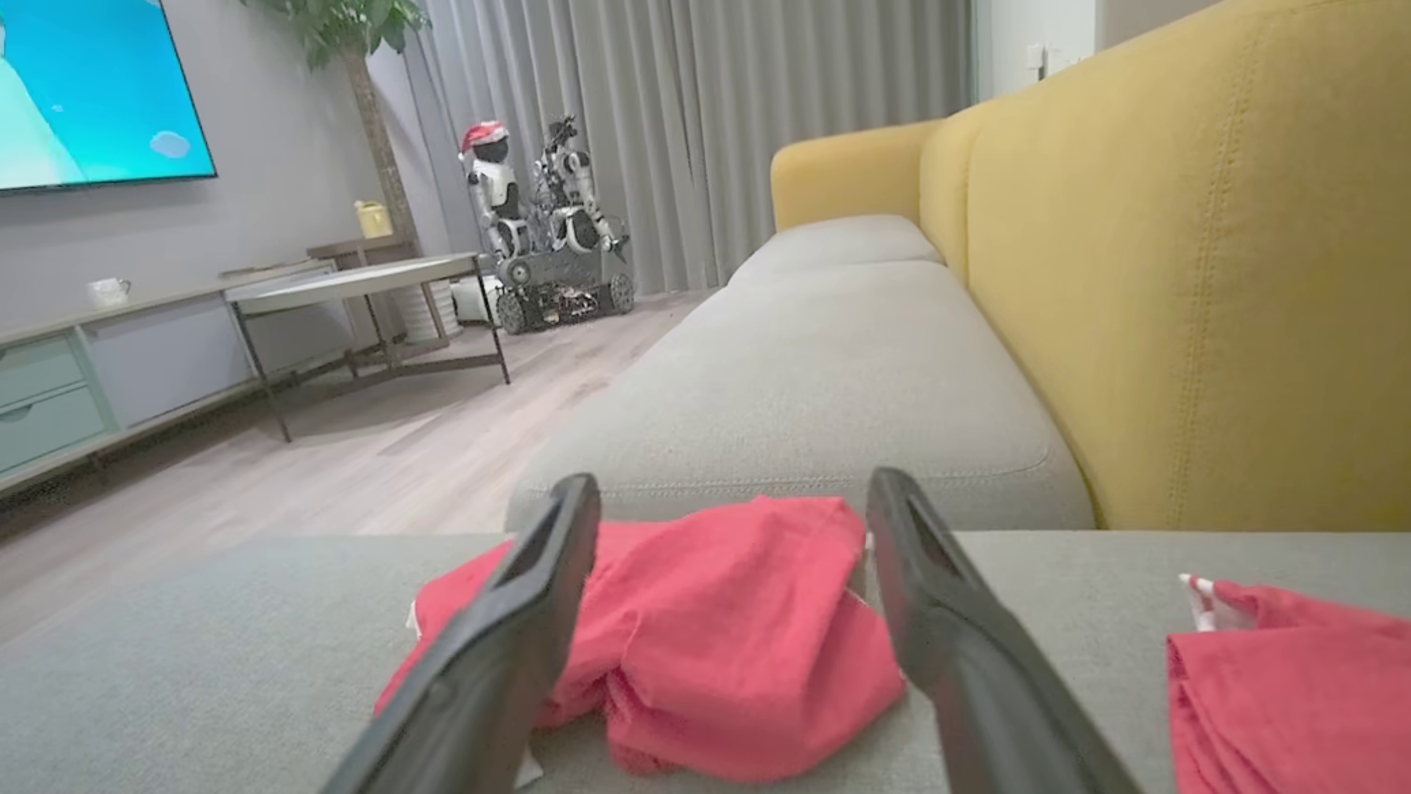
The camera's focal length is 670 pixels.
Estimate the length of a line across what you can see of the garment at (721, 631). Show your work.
Actual span ≈ 11.2 cm
Endpoints: (721, 506), (721, 776)
Span in pixels = 776 - 506 = 270 px
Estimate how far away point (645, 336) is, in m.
2.865
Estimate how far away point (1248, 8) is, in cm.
42.5
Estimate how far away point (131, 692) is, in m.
0.366
